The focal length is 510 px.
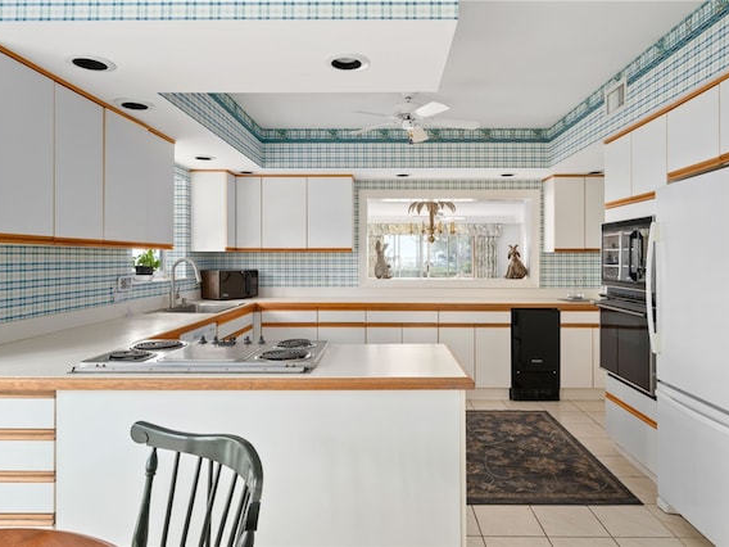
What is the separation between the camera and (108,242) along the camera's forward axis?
2.74 m

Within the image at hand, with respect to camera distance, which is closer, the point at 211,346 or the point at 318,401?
the point at 318,401

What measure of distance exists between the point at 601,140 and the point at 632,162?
54cm

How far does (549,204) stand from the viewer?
5.05 metres

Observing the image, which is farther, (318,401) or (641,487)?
(641,487)

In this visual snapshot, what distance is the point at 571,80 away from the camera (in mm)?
3420

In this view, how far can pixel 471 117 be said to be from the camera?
4.35 metres

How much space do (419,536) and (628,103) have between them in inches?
109

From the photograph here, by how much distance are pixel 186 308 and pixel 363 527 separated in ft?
8.80

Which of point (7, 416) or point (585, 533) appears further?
point (585, 533)

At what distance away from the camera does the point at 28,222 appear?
83.4 inches

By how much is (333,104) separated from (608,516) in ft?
10.6

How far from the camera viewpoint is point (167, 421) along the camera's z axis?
1.85 m

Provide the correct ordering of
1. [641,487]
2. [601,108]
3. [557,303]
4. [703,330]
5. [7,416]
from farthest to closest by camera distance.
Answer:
[557,303] → [601,108] → [641,487] → [703,330] → [7,416]

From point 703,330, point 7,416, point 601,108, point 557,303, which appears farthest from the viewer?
point 557,303

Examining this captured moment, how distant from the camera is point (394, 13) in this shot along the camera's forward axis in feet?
6.00

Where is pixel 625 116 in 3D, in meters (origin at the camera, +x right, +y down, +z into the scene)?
(1.64, -0.99, 3.17)

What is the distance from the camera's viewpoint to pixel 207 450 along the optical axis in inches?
44.3

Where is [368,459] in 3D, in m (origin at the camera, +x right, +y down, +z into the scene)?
(0.02, 0.67, 1.85)

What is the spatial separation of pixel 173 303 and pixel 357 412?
2.67 meters

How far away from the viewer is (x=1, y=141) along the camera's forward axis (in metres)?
1.97

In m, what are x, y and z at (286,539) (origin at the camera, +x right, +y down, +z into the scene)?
(-0.28, 0.96, 1.84)

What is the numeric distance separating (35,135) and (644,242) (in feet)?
10.00
